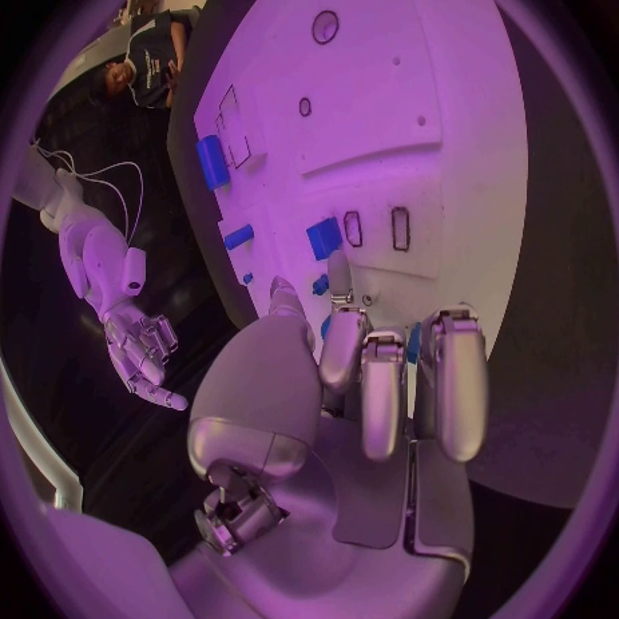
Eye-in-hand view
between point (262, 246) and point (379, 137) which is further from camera point (262, 246)
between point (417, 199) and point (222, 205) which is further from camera point (222, 205)
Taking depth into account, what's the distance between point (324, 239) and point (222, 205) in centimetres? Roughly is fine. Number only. 24
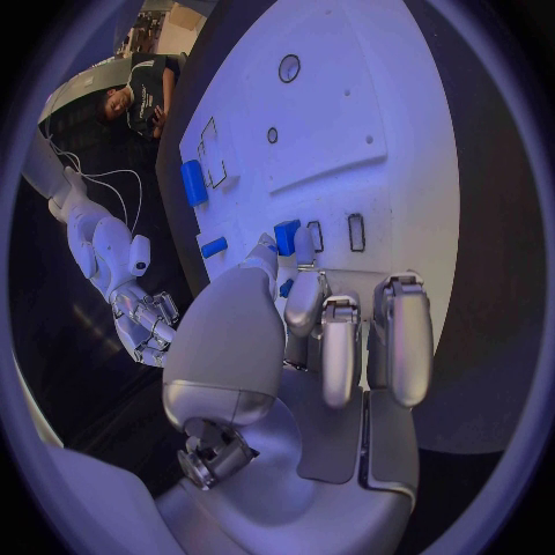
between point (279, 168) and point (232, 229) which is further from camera point (232, 229)
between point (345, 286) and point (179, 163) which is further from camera point (179, 163)
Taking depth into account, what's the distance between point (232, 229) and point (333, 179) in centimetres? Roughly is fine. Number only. 15
